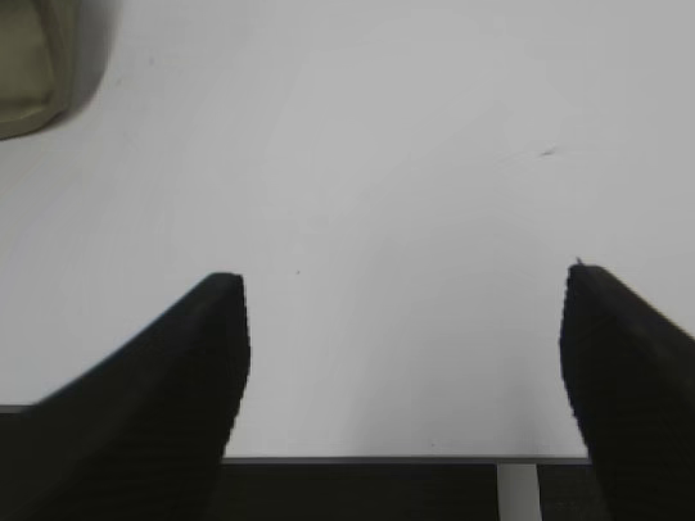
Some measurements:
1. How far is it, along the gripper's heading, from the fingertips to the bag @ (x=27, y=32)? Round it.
Along where the gripper points, the separation between its tips and the bag @ (x=27, y=32) is 0.20 meters.
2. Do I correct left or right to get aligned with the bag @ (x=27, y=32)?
With respect to the fingers, the bag @ (x=27, y=32) is located on the left.
